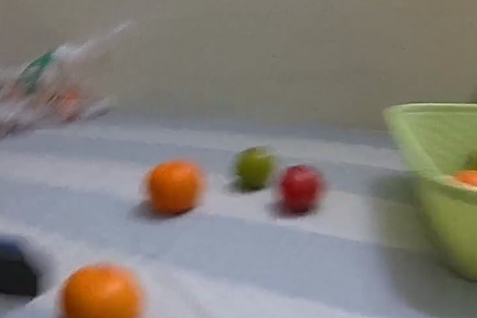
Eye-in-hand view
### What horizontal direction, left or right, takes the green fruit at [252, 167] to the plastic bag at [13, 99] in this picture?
Left.

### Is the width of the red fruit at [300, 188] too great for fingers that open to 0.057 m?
No.

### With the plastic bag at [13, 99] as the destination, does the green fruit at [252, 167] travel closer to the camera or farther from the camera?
Farther.

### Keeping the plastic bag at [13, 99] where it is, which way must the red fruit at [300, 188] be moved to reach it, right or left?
Left.

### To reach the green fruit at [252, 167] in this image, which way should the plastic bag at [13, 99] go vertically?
Down.

